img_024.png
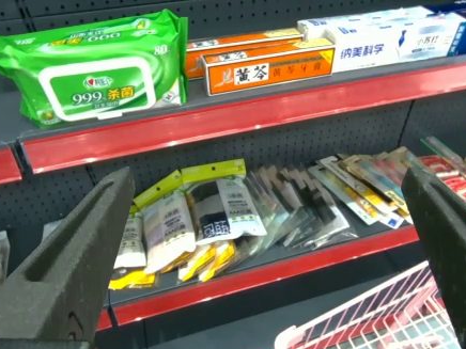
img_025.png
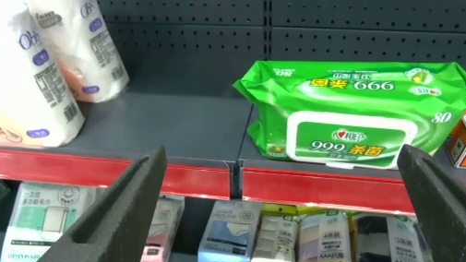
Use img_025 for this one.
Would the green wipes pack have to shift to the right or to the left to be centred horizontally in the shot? left
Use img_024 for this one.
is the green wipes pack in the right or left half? left
